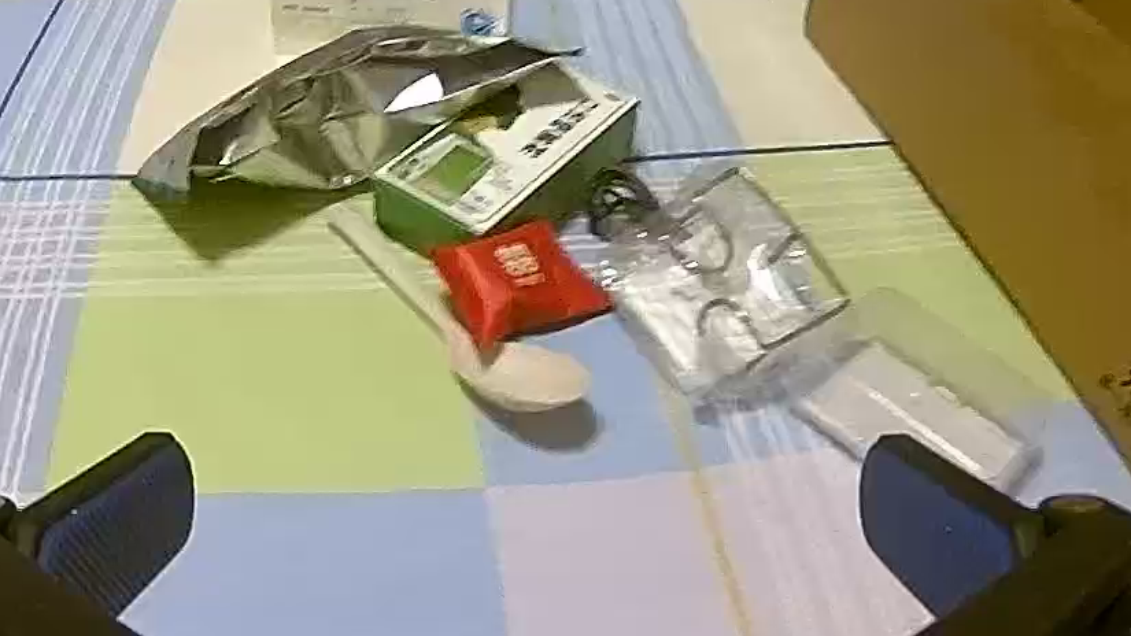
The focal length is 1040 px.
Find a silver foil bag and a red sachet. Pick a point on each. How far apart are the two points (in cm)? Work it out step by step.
Silver foil bag: at (346, 106), depth ~ 39.5 cm
Red sachet: at (514, 284), depth ~ 36.4 cm
Gap in the image plane ~ 9.4 cm
Depth gap = 39.5 - 36.4 = 3.1 cm
Distance = sqrt(gap in the image plane**2 + depth gap**2) = sqrt(9.4**2 + 3.1**2) = 9.9 cm
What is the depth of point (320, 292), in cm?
38.2
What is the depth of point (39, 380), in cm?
33.5
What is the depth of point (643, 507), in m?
0.321
